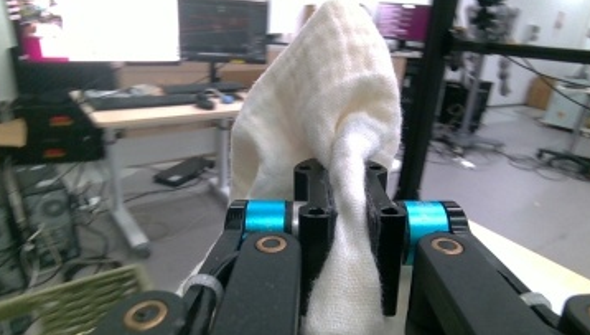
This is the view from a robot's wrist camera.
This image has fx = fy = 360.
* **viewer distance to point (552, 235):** 6.7ft
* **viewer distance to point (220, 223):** 6.3ft
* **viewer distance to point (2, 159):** 6.9ft
